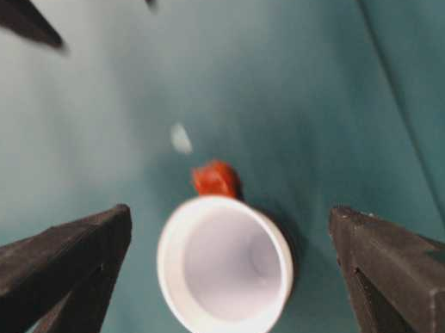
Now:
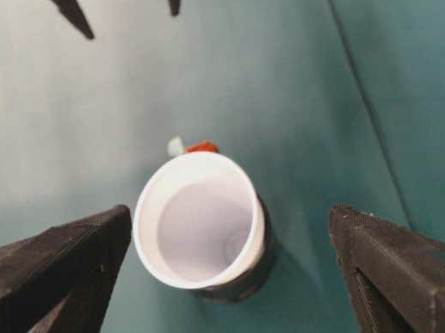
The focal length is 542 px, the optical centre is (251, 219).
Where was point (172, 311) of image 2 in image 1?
hidden
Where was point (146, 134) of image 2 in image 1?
[146, 126]
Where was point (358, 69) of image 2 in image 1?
[374, 22]
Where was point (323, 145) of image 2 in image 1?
[341, 123]
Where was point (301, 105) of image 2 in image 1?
[313, 75]
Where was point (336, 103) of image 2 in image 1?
[352, 69]
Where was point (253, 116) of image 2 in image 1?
[260, 94]
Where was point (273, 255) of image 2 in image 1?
[299, 252]
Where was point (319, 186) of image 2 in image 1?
[341, 171]
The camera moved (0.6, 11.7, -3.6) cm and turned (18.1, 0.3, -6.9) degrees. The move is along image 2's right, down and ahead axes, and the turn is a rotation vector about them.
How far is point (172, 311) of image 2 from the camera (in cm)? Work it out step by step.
Match in image 1: hidden, so can't triangulate
Estimated depth ≈ 38.4 cm
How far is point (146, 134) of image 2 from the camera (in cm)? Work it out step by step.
Match in image 1: (146, 126)
Lens distortion: small
Corrected for the turn = (146, 126) rotated by (-18.1, -0.3, 6.9) degrees = (145, 286)
Shift in y = 286 − 134 = 152 px
Pixels from centre = 286 − 219 = 67 px
Depth = (focal length × move down − pixels from centre × move ahead) ÷ shift = (542 × 11.7 − 67 × (-3.6)) ÷ 152 = (6341.4 − (-241.2)) ÷ 152 = 6582.6 ÷ 152 = 43.3 cm
